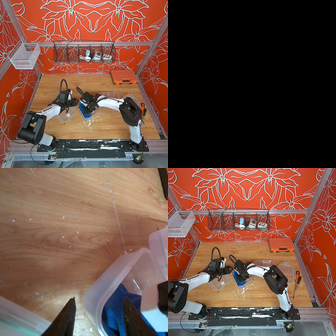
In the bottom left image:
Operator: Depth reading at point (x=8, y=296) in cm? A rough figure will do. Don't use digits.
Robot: thirteen centimetres
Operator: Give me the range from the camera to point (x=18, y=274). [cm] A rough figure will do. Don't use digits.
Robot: thirteen centimetres
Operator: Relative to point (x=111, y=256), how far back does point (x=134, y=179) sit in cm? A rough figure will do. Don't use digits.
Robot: eight centimetres
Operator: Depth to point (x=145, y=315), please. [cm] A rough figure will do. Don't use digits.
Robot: nine centimetres
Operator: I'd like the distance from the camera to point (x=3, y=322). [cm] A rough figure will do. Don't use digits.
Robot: twelve centimetres
